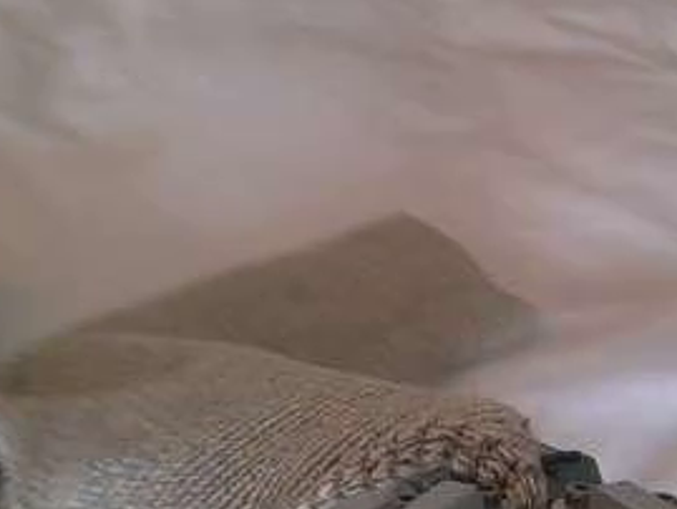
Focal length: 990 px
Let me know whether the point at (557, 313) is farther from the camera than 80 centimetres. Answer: No
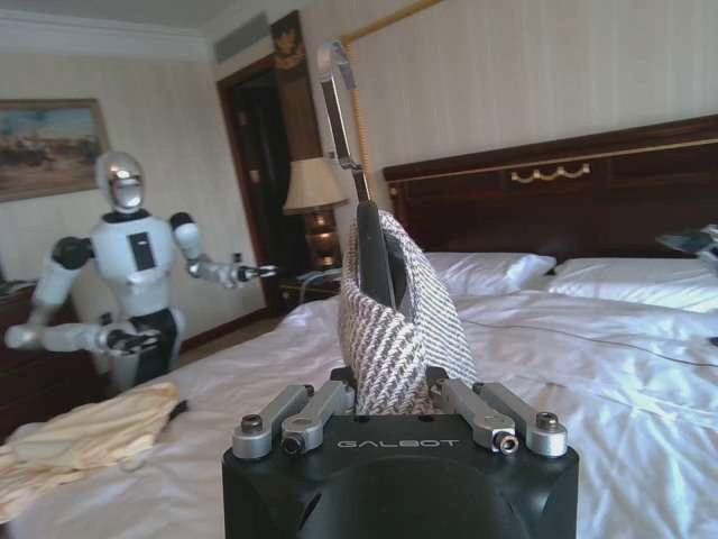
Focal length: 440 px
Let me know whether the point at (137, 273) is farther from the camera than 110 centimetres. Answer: Yes
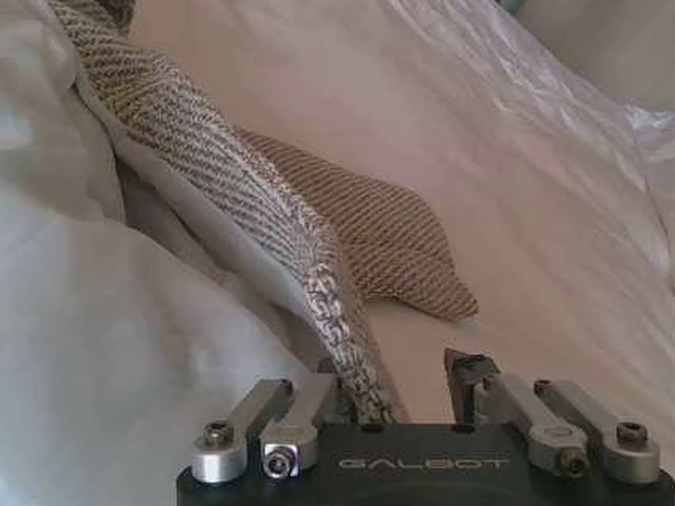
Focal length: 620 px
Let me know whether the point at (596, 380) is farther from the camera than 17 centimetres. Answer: Yes
